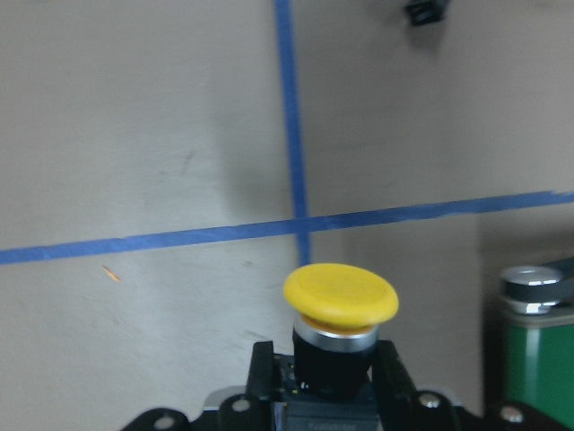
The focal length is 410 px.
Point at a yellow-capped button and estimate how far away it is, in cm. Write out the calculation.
Pixel: (345, 296)
Edge pixels: (285, 285), (397, 307)
Size in the image = sqrt((397 - 285)^2 + (307 - 285)^2) = 114 px
True size ≈ 4.0 cm
Depth = focal length * true size / size in the image = 410 * 4.0 / 114 = 14.4 cm
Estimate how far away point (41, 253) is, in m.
0.275
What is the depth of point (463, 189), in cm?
28.4
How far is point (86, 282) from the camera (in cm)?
27.9
